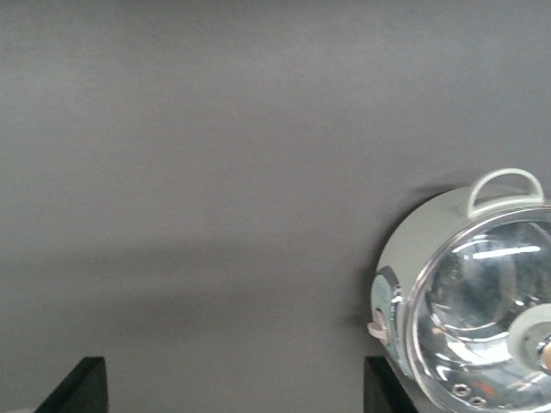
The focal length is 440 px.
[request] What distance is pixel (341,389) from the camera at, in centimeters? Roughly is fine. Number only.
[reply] 60
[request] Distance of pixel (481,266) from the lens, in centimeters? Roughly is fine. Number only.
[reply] 51
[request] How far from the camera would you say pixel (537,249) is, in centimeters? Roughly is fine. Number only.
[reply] 49
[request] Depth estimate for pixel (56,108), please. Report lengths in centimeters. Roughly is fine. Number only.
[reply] 52
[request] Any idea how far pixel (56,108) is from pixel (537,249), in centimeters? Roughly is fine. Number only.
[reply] 58
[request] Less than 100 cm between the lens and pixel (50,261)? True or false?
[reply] true
